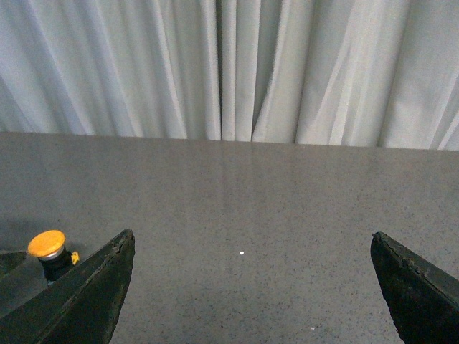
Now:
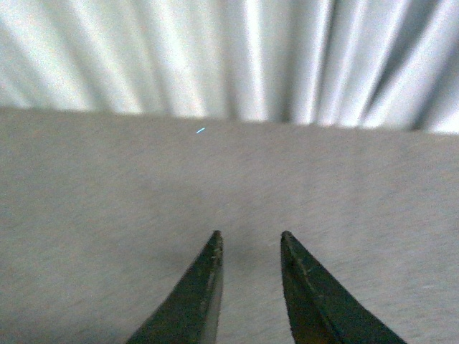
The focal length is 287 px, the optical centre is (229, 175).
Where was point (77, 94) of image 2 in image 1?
[43, 118]
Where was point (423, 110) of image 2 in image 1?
[293, 132]
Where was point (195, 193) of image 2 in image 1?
[121, 180]
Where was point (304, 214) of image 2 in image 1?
[198, 190]
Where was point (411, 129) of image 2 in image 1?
[288, 146]
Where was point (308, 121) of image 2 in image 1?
[216, 140]
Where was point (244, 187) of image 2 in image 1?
[159, 176]
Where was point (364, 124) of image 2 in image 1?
[255, 142]
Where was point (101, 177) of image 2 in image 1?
[49, 171]
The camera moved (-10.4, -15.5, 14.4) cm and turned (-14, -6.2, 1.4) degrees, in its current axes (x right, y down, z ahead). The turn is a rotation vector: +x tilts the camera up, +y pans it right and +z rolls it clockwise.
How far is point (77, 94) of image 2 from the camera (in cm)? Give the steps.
Same point in image 1: (43, 118)
Lens distortion: small
Corrected for the turn = (43, 118) rotated by (14, 6.2, -1.4) degrees = (70, 51)
Disparity in y = 51 − 94 = -43 px
Pixels from centre = 51 − 175 = -124 px
Depth = (focal length × move down − pixels from centre × move ahead) / disparity = (287 × (-15.5) − (-124) × 14.4) / (-43) = (-4448.5 − (-1785.6)) / (-43) = -2662.9 / (-43) = 61.9 cm
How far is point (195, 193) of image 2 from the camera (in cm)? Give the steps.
Same point in image 1: (121, 180)
Lens distortion: small
Corrected for the turn = (121, 180) rotated by (14, 6.2, -1.4) degrees = (152, 112)
Disparity in y = 112 − 193 = -81 px
Pixels from centre = 112 − 175 = -63 px
Depth = (focal length × move down − pixels from centre × move ahead) / disparity = (287 × (-15.5) − (-63) × 14.4) / (-81) = (-4448.5 − (-907.2)) / (-81) = -3541.3 / (-81) = 43.7 cm
